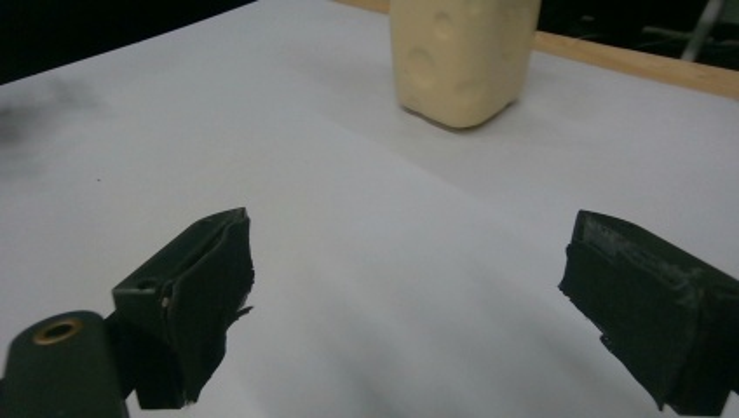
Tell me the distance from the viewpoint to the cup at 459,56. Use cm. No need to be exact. 24
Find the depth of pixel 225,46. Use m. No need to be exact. 0.47
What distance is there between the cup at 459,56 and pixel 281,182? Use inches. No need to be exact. 6
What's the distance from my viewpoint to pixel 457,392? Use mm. 155
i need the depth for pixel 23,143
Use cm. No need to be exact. 34
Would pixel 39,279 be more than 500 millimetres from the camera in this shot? No
